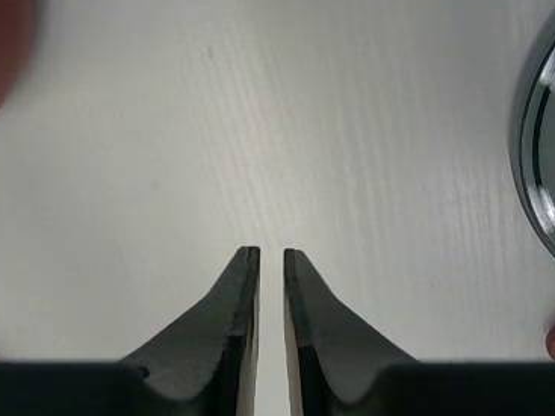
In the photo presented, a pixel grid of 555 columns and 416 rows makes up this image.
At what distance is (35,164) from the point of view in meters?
0.276

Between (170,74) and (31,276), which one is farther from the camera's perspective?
(31,276)

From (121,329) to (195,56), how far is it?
5.90 inches

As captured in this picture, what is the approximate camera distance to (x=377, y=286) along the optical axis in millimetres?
259

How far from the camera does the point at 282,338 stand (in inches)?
11.16

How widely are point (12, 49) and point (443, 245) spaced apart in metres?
0.189

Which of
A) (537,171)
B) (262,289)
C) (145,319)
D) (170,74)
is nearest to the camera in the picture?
(537,171)

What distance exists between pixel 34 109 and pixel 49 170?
1.15 inches

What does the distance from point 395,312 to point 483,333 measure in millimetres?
38

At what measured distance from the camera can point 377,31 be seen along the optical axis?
0.701 ft

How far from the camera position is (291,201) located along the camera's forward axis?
252mm

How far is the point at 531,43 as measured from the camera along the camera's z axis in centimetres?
20.2

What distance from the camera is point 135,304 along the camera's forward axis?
0.298m

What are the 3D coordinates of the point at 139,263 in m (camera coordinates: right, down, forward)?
(-0.066, 0.027, 0.286)

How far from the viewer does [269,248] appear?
264mm

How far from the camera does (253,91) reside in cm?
23.5

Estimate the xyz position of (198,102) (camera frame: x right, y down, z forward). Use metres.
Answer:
(-0.032, -0.044, 0.243)

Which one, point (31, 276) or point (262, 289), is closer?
point (262, 289)

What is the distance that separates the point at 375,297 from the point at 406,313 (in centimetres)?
1.5

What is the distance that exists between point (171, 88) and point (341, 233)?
0.306ft

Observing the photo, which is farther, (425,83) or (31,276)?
(31,276)

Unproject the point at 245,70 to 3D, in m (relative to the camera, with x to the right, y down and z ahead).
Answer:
(-0.013, -0.054, 0.232)

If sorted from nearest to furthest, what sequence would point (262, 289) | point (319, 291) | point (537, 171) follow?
point (319, 291), point (537, 171), point (262, 289)
